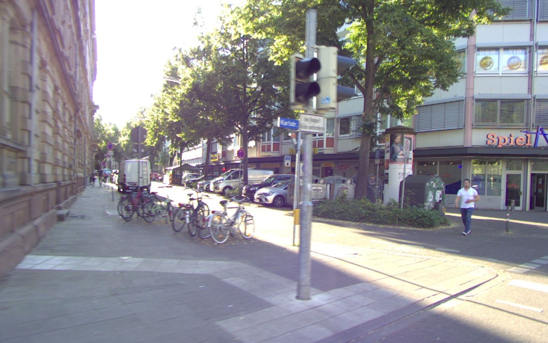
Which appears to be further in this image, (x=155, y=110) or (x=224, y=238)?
(x=155, y=110)

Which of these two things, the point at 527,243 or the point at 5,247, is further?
the point at 527,243

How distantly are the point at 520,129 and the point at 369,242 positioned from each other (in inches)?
753

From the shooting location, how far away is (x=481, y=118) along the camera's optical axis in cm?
2331

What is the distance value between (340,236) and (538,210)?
1698cm

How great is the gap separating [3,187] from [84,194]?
17.6m

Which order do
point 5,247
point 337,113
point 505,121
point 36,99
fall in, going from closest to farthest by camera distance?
1. point 5,247
2. point 36,99
3. point 505,121
4. point 337,113

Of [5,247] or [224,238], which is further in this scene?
[224,238]

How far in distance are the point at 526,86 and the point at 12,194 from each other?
86.2ft

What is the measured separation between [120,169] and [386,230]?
2132 centimetres

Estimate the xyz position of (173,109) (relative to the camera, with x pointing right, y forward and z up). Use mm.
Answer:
(-8551, 30794, 5003)

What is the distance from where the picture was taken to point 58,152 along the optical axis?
13.9m

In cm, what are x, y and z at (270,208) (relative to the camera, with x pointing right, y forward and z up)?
(-19, 1720, -168)

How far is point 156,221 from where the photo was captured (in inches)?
428

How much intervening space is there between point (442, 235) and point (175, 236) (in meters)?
7.43

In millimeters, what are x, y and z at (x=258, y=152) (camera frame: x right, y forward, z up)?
(-1614, 38049, 1870)

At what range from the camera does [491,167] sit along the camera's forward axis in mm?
23123

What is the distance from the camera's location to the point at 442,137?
24304mm

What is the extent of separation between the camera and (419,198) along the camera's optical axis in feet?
52.1

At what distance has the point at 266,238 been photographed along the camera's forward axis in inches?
346

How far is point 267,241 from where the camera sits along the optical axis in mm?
8452

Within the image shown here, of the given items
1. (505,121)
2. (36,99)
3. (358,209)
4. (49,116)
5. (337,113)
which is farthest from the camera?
(337,113)

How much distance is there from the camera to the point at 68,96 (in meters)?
15.3
